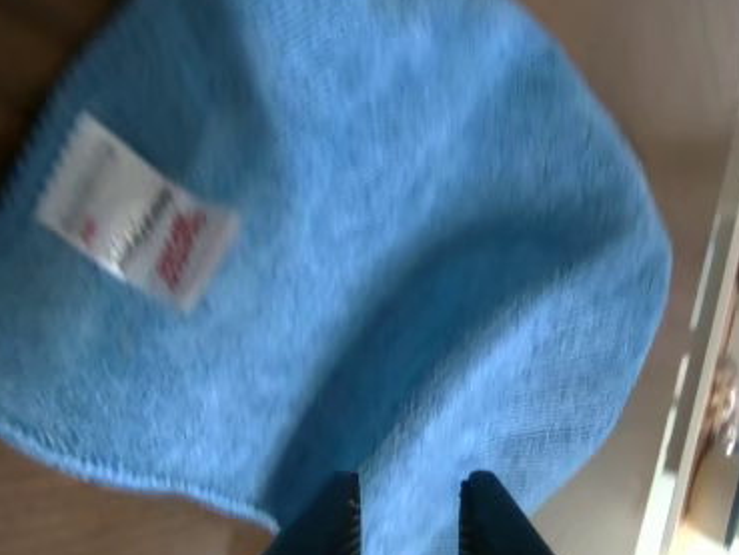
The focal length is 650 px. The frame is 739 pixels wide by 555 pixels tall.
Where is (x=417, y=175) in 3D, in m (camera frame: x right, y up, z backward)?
(0.014, 0.029, -0.182)

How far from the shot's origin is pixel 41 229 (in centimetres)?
11.5

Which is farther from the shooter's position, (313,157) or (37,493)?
(313,157)

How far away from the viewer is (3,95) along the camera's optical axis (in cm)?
10.8

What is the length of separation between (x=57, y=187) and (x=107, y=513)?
0.072 meters

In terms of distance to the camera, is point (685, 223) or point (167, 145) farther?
point (685, 223)

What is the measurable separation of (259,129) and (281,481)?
97mm

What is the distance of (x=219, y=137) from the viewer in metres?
0.139

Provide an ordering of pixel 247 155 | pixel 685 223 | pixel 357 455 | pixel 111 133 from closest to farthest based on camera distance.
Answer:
pixel 111 133
pixel 247 155
pixel 357 455
pixel 685 223

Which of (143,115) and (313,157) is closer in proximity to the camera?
(143,115)

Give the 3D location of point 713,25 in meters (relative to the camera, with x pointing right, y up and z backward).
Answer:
(0.300, 0.220, -0.546)

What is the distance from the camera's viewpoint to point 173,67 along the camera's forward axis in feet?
0.421

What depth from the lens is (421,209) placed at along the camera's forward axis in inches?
7.41

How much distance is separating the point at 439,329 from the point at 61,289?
0.322ft

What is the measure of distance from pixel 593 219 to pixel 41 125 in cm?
13.7

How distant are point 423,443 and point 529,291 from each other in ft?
0.164

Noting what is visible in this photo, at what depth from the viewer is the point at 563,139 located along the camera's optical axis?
0.183m

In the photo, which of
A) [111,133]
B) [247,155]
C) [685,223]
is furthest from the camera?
[685,223]

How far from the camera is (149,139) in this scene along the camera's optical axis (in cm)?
12.7

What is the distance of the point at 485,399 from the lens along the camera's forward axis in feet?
0.593

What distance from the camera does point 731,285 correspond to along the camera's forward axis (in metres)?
0.989

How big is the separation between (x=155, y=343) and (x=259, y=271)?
31 mm

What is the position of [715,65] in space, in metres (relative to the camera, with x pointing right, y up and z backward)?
(0.327, 0.201, -0.592)
